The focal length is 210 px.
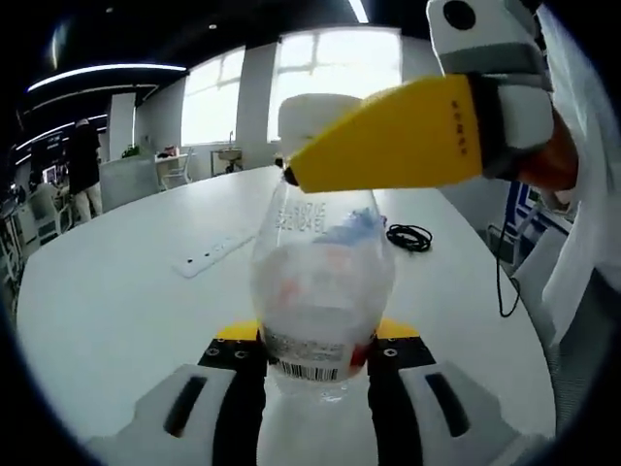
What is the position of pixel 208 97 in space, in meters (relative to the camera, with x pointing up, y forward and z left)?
(2.488, 2.819, 2.030)

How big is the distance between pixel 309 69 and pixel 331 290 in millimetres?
2999

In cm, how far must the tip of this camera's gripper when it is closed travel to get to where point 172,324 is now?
18.4

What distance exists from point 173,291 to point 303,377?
0.242 meters

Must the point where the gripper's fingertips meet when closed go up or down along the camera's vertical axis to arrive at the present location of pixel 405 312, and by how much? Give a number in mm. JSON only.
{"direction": "down", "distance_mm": 58}

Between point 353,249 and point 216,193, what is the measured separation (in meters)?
0.717

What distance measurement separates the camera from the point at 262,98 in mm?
2462

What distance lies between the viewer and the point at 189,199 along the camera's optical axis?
1.937 feet

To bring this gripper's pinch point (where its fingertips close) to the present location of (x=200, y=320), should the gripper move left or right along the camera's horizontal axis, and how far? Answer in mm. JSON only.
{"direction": "left", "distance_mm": 133}

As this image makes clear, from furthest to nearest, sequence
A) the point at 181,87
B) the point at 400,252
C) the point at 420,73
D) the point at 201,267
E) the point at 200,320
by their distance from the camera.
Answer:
the point at 181,87 → the point at 420,73 → the point at 400,252 → the point at 201,267 → the point at 200,320

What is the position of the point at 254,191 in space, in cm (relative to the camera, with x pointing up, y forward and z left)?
(14.2, 71.2, 22.6)

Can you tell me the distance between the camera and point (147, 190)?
3.300 ft

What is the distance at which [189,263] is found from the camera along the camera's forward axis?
289mm

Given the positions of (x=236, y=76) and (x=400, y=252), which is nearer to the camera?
(x=400, y=252)

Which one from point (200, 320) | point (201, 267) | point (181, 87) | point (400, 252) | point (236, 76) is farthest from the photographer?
point (181, 87)

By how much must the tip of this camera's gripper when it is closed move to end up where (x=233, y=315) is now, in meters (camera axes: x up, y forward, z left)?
(-0.049, 0.089, 0.096)

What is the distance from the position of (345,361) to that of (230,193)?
2.303ft

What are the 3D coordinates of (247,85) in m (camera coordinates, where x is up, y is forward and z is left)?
(2.246, 2.458, 1.069)

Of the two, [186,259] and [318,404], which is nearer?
[318,404]

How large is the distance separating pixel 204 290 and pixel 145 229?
0.309m

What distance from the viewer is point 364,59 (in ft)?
5.985

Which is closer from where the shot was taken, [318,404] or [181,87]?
[318,404]

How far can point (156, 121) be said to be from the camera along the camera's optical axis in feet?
11.427

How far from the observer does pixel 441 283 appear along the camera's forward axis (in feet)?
0.969

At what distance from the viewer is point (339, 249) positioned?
6.6 cm

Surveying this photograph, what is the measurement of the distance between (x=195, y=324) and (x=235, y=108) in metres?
3.521

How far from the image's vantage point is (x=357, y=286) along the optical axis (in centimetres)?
6.7
